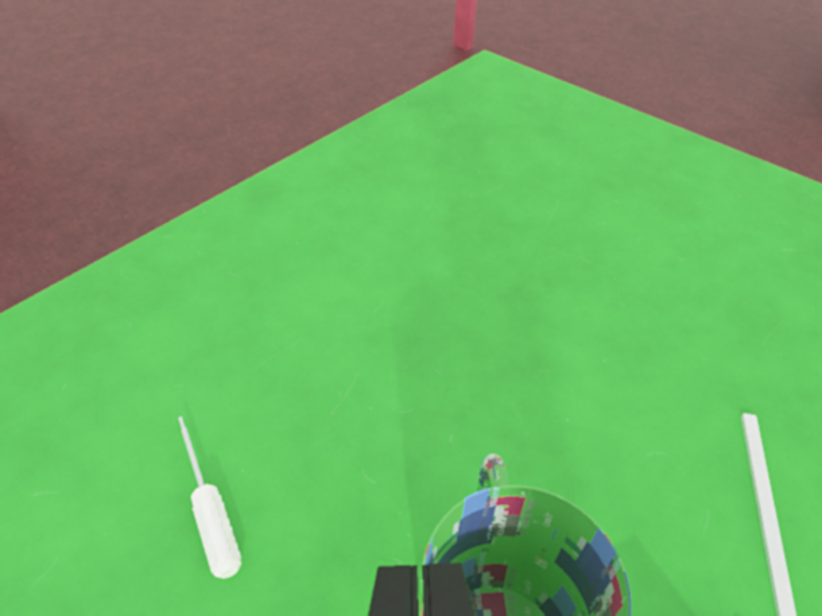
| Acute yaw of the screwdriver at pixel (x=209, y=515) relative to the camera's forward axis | 28° |
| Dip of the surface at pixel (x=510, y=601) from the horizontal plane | 0° |
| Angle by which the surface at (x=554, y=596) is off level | 84° |
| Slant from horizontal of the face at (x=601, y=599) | 88° |
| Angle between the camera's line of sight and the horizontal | 47° |
